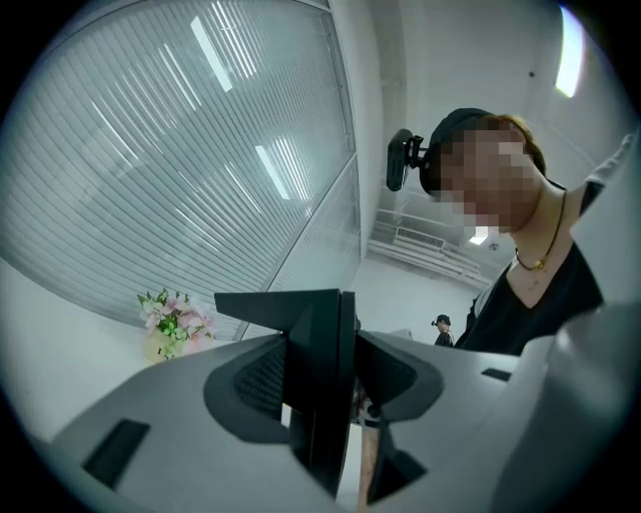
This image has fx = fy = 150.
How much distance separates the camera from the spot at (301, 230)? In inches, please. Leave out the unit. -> 32.2
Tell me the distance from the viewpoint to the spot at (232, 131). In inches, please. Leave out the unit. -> 13.5
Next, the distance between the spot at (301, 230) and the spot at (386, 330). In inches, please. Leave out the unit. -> 97.0
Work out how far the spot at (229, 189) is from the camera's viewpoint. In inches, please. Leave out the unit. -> 16.6
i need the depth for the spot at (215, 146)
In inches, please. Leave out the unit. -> 12.7
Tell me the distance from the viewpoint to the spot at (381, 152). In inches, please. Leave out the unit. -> 74.2
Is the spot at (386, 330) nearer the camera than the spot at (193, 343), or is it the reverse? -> spot at (193, 343)
